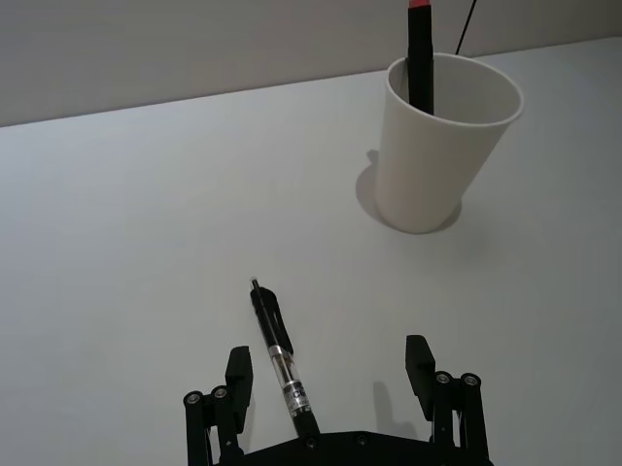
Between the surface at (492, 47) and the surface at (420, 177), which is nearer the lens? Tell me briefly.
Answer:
The surface at (420, 177) is nearer.
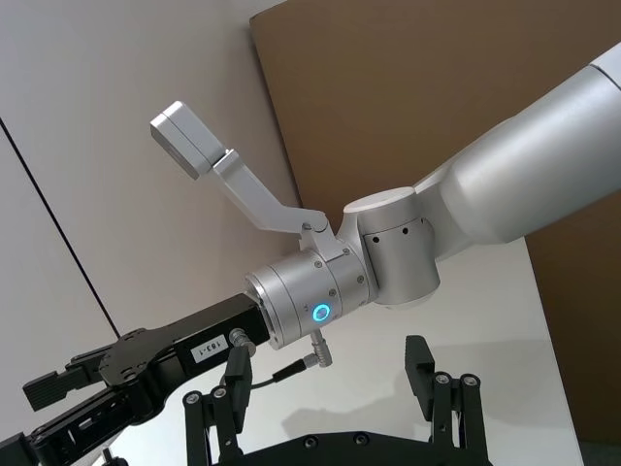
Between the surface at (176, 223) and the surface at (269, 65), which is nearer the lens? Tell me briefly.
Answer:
The surface at (176, 223) is nearer.
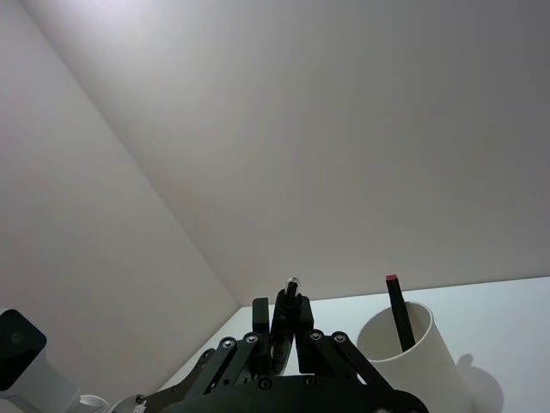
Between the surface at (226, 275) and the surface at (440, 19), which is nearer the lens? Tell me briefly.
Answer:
The surface at (440, 19) is nearer.
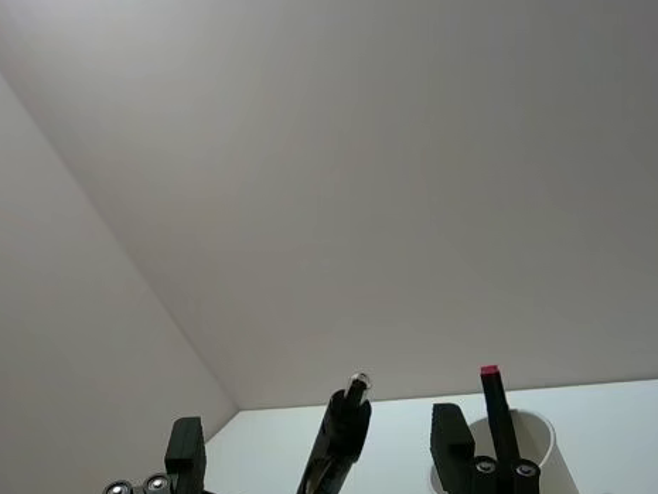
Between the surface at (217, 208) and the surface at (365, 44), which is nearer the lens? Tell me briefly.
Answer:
The surface at (365, 44) is nearer.
